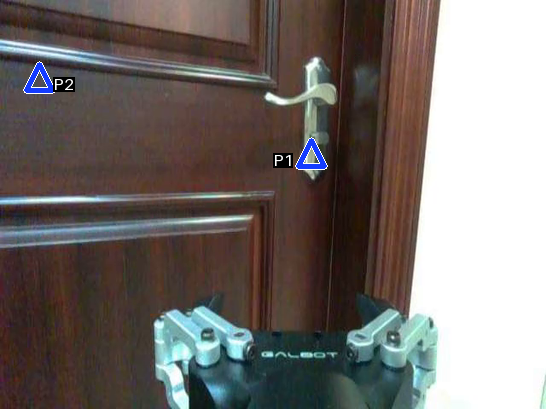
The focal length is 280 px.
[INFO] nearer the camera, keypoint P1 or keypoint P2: keypoint P2
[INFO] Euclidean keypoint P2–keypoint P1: 39 centimetres
